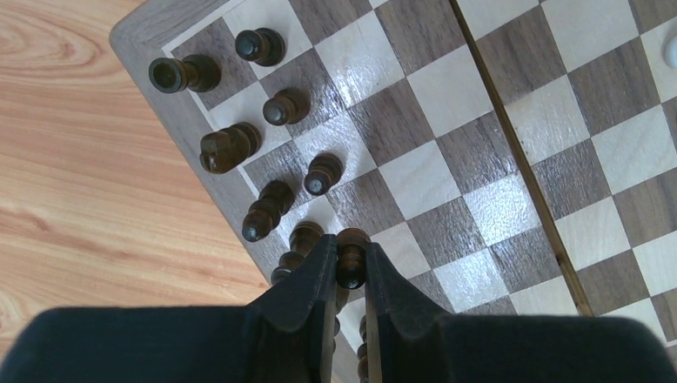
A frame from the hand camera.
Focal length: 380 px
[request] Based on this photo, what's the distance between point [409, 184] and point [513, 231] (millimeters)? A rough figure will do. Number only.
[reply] 56
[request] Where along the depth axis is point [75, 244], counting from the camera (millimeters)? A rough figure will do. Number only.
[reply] 249
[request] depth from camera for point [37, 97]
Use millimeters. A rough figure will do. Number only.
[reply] 220
